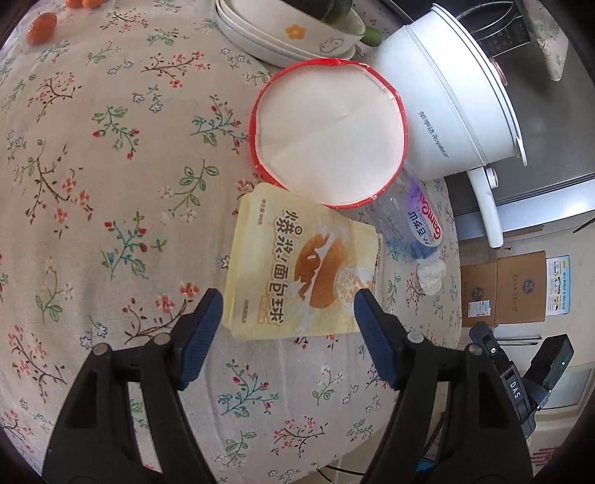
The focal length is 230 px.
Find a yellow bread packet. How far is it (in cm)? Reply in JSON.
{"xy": [300, 261], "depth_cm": 14.5}
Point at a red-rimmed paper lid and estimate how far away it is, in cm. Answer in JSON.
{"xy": [329, 123], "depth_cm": 15.0}
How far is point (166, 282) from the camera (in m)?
0.12
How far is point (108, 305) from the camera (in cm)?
9.9
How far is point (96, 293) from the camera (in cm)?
9.6
